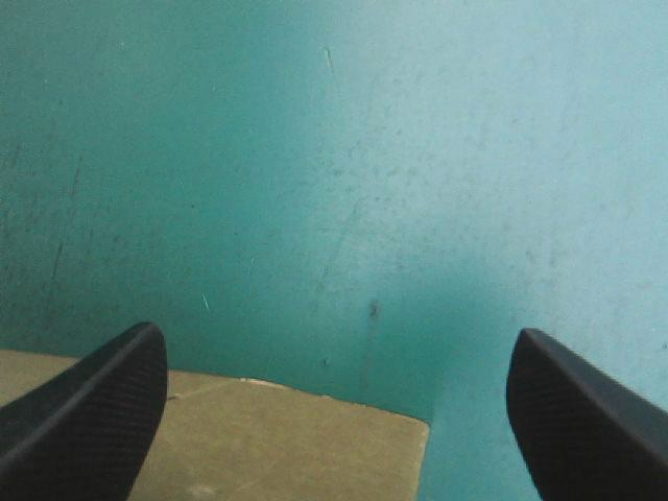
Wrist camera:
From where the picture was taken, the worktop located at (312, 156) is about twenty-nine centimetres away.
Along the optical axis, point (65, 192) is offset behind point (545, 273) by six centimetres.
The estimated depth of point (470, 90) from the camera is twenty-seven centimetres.
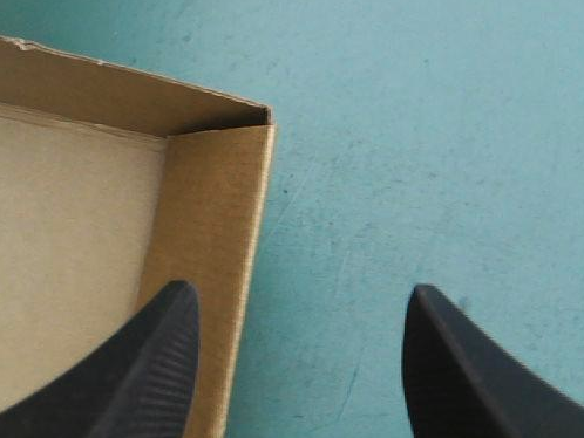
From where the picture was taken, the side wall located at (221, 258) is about twenty-three centimetres away.
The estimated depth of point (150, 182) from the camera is thirty-two centimetres.
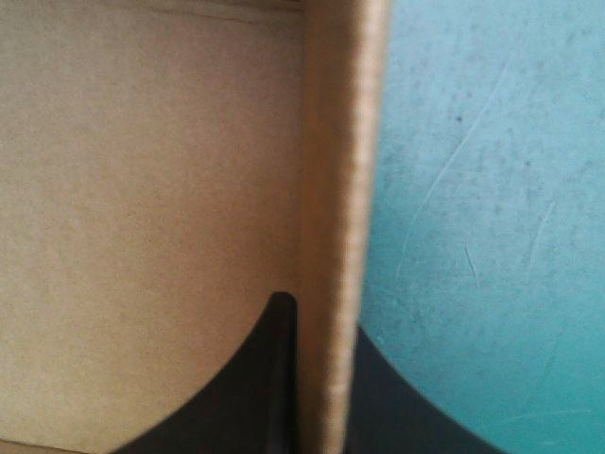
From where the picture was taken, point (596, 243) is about eighteen centimetres away.
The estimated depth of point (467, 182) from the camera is eighteen centimetres.
